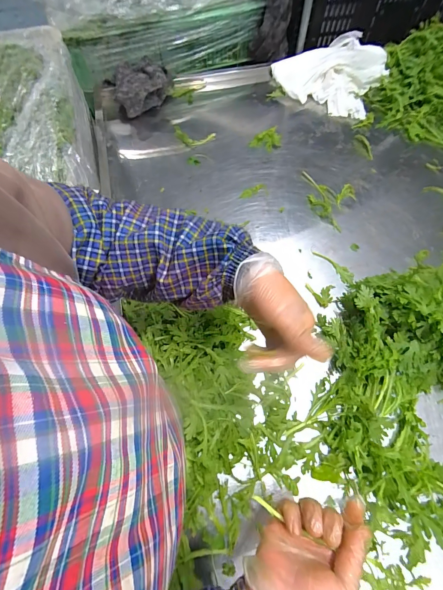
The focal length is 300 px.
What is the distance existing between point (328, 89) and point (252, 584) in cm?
92.4

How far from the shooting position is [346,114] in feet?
2.405

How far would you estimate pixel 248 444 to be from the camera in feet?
1.321

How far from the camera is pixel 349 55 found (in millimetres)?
745

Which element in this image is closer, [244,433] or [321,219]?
[244,433]

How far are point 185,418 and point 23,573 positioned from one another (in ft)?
0.937

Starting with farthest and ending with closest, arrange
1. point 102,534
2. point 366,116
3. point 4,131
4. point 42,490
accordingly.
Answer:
point 366,116 → point 4,131 → point 102,534 → point 42,490

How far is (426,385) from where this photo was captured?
43.7cm

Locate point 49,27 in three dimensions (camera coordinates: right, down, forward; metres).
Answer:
(-0.399, -0.622, 0.698)

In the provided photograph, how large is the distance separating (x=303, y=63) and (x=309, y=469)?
895 millimetres

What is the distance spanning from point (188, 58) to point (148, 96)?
0.734 ft

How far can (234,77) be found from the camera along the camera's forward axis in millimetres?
808

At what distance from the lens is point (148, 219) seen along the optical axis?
1.095ft

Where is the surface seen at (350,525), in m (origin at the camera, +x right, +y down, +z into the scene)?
(0.120, 0.214, 0.280)

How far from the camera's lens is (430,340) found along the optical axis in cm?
42.1

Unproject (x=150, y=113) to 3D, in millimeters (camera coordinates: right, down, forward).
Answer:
(-181, -461, 765)

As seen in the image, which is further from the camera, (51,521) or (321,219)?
(321,219)

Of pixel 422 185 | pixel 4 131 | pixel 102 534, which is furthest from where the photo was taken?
pixel 422 185

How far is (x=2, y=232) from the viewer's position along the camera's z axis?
0.191 meters

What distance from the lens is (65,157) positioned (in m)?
0.474

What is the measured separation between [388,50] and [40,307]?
40.00 inches

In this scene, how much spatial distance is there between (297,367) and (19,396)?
0.388m
